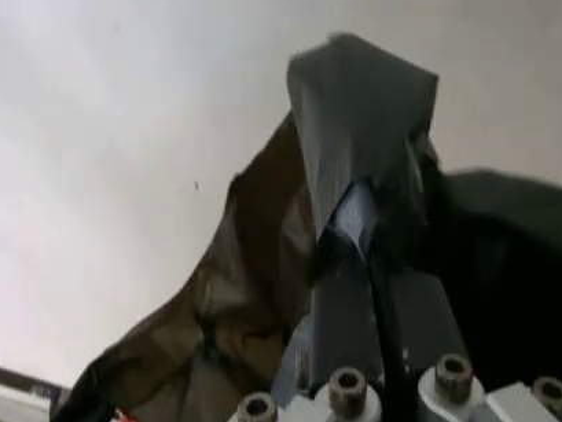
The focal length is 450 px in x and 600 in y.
**If I'm looking through this camera, how far away is the point at <98, 179>, in centimeters? Format: JSON**
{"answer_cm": 57.5}

**For this image, determine the depth of the point at <21, 26>. I need it in centimeters. Format: JSON**
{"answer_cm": 45.8}

**Judging from the image, how far is the point at <98, 179> from the point at <117, 29>, in centimeters? Format: JSON**
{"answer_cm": 17.8}

**Quick one: depth of the point at <231, 140>, in centimeters? Format: JSON**
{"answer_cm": 50.8}

**What distance is the point at <511, 41> from the camera at, in centimeters? Format: JSON**
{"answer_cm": 39.0}

**Tell me the distance from the viewpoint to the point at <117, 29>. I need it in centimeters. Format: JSON**
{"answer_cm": 44.6}

**Determine the distance from the point at <21, 26> to the point at <511, 41>. I need it in centimeters. Format: JSON**
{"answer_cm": 45.6}

**Looking at this photo, is the point at <193, 184> or the point at <279, 25> farther from where the picture was taken? Format: JSON**
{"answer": "point at <193, 184>"}

